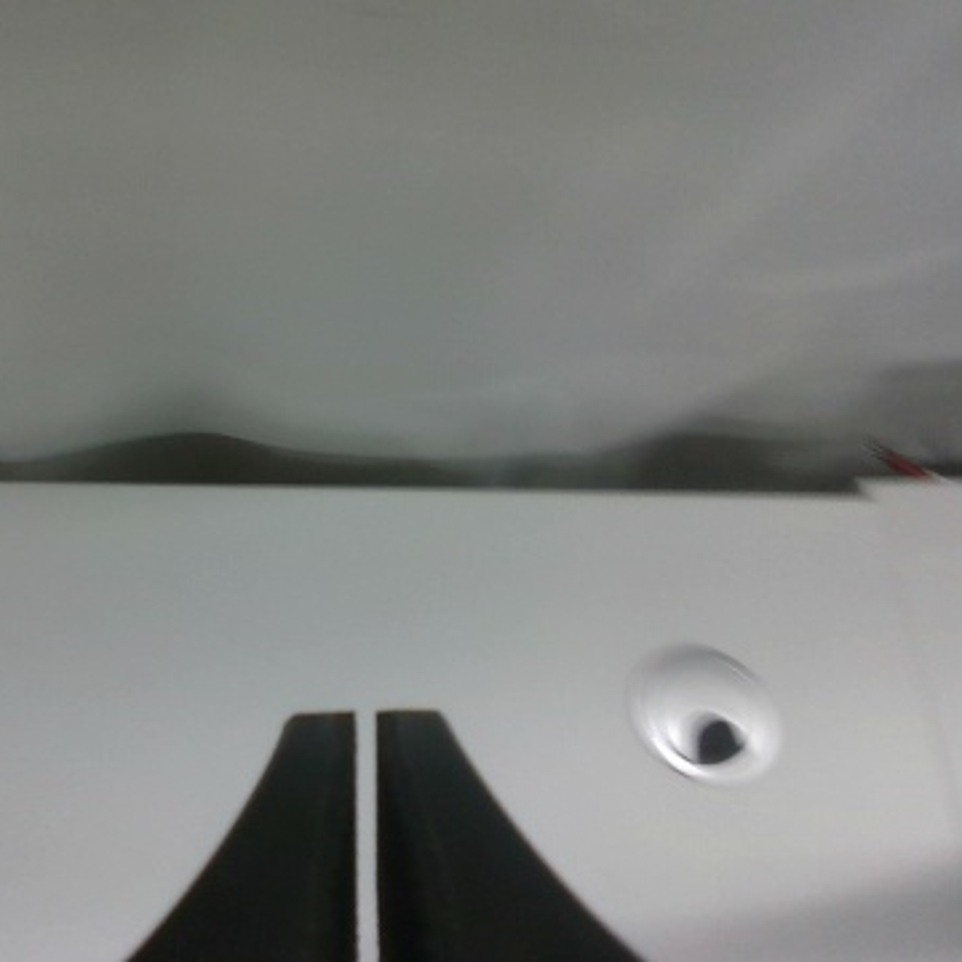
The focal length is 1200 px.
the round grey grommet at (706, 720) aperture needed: 62 millimetres.
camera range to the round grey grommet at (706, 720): 500 millimetres.
